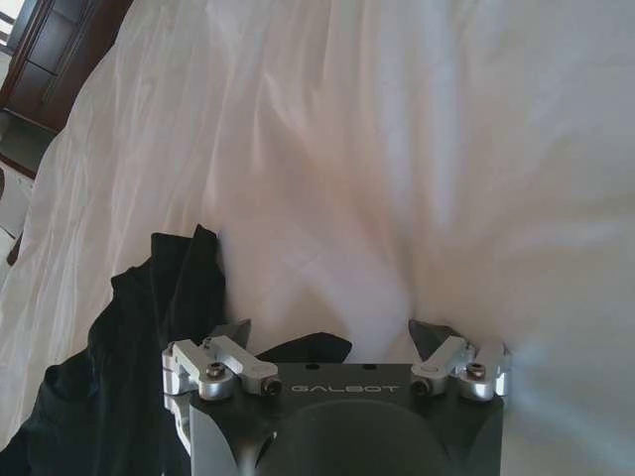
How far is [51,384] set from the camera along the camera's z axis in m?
0.427

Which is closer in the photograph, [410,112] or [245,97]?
[410,112]

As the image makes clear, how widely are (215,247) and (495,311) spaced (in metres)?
0.219

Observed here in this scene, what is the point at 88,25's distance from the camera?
93.49 inches

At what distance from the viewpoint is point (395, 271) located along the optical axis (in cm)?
18.7

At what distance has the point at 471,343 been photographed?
0.503 ft

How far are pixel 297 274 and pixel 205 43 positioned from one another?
1.321 ft

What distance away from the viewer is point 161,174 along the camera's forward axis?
1.486ft

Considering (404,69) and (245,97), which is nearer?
(404,69)

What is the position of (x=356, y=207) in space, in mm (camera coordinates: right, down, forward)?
(24, -19, 216)

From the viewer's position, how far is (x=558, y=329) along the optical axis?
134mm

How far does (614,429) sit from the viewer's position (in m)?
0.116

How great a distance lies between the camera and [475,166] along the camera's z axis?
0.572ft

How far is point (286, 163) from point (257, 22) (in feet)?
0.691

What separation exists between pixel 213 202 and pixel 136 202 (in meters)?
0.179

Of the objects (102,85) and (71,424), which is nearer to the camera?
(71,424)

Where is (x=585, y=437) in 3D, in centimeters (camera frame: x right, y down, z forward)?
(8.5, 6.1, 12.0)

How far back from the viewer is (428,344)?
15.6cm

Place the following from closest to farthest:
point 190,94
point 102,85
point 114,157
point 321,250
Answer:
point 321,250, point 190,94, point 114,157, point 102,85

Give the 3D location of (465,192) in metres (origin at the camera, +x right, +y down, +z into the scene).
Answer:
(0.068, -0.022, 0.174)

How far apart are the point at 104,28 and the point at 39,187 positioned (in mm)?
1740

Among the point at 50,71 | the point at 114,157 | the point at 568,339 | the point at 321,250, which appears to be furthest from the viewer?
the point at 50,71

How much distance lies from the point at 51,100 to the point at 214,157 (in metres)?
2.854
